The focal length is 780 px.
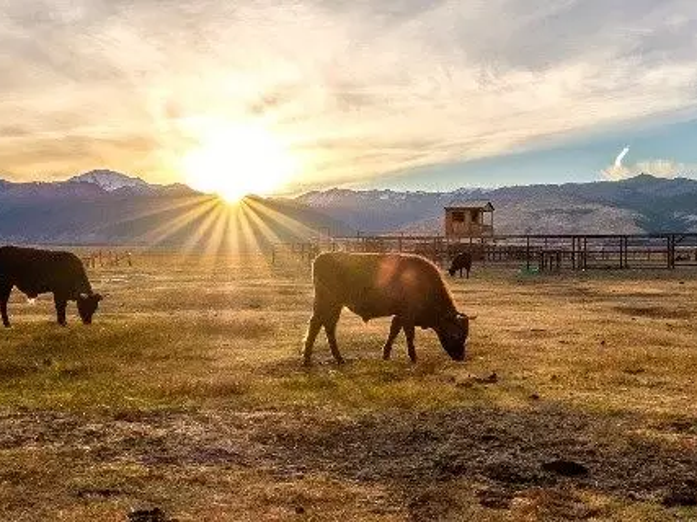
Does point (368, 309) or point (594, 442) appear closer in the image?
point (594, 442)

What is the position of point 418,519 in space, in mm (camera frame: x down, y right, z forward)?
(2020, 544, 6113)

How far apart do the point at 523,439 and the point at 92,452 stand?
15.2 ft

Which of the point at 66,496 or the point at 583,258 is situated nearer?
the point at 66,496

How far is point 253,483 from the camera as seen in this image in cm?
699

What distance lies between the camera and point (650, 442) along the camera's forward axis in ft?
27.7

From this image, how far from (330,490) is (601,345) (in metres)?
11.3

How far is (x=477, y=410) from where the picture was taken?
395 inches

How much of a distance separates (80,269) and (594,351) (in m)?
13.4

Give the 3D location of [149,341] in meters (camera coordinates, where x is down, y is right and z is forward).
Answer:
(1.76, -4.33, 16.76)

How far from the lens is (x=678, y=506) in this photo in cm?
644

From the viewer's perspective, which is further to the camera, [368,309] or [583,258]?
[583,258]

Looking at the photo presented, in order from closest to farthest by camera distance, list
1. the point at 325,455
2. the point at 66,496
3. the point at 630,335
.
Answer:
the point at 66,496 < the point at 325,455 < the point at 630,335

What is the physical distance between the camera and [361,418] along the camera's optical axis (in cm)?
955

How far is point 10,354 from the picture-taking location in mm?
14321

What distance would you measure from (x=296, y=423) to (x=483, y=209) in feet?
227

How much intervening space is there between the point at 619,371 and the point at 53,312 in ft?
58.0

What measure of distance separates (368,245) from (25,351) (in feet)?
157

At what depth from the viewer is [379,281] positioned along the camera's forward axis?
14528mm

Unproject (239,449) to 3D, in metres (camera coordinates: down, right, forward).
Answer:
(1.99, -1.16, 8.18)

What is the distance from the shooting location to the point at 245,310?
2496 cm

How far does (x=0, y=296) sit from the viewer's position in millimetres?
19786

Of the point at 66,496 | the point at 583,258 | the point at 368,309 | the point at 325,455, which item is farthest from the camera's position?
the point at 583,258
